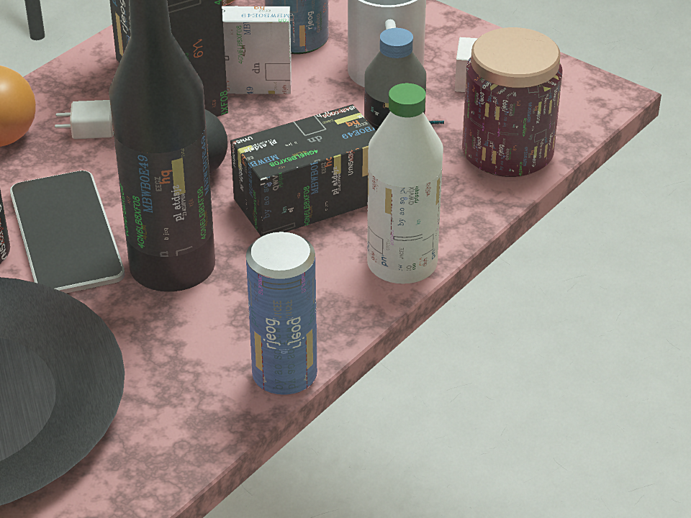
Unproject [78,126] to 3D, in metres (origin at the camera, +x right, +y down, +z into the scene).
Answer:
(-0.256, -0.127, 1.550)

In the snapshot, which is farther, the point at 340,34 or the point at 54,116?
the point at 340,34

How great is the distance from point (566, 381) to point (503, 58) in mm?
971

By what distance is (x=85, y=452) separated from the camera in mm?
1228

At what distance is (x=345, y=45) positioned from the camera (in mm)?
1687

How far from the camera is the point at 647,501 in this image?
2.173m

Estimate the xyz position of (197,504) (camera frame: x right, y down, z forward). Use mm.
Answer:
(-112, 187, 1226)

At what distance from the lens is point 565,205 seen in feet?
8.705

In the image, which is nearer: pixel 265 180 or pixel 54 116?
pixel 265 180

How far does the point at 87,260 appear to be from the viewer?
141.5 centimetres

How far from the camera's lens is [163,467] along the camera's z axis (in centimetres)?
124.3

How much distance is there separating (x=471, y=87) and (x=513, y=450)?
2.898 feet

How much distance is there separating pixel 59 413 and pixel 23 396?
38 millimetres

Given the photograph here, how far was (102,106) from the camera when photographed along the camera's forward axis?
5.127ft

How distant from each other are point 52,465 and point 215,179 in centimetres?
38.6

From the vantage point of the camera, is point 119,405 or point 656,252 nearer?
point 119,405

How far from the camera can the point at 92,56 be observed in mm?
1672
